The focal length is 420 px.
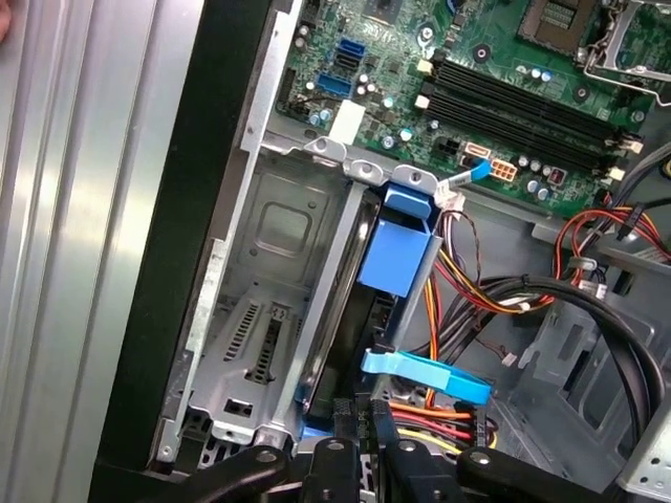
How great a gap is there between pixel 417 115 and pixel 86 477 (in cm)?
42.0

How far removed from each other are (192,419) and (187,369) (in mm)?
28

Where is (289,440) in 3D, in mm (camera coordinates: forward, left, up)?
(179, 20, -80)

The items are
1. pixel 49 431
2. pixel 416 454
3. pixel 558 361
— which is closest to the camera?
pixel 416 454

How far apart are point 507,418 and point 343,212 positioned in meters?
0.228

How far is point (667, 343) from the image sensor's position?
0.224 metres

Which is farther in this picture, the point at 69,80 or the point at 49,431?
the point at 49,431

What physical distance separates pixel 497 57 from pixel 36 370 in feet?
1.434

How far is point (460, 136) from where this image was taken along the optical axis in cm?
29.0

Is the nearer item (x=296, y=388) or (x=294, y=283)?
(x=296, y=388)

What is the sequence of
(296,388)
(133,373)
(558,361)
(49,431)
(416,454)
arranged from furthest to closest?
(49,431) → (558,361) → (296,388) → (133,373) → (416,454)

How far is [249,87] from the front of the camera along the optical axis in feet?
0.436

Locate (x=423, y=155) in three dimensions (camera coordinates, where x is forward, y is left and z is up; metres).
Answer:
(0.294, -0.062, 0.072)

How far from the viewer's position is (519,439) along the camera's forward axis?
26.5 centimetres

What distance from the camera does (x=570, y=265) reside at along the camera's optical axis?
0.295m

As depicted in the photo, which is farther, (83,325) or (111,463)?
(83,325)

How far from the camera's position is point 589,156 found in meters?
0.290

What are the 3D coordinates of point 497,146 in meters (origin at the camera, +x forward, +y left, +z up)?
(0.293, -0.115, 0.079)

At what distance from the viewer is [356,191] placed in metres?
0.159

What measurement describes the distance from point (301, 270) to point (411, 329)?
102 millimetres

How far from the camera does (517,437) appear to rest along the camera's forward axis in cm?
26.7

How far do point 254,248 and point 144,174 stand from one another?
0.326 ft

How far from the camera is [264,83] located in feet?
0.450
